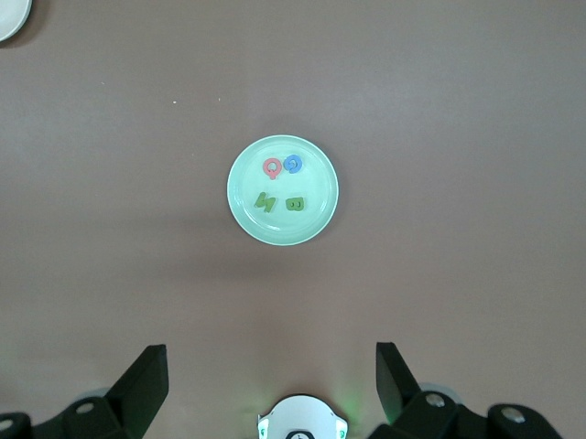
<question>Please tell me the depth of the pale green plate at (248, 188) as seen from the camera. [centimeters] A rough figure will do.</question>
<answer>65 centimeters.</answer>
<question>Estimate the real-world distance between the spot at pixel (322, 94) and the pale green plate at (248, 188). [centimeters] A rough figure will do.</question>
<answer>21 centimeters.</answer>
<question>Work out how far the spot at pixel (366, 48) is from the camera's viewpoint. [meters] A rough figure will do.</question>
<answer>0.60 meters.</answer>
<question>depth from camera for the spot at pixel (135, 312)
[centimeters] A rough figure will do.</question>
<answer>72 centimeters.</answer>
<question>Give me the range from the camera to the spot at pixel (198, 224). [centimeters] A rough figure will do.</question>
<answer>68 centimeters.</answer>
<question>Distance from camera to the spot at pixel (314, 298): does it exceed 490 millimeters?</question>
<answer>Yes.</answer>
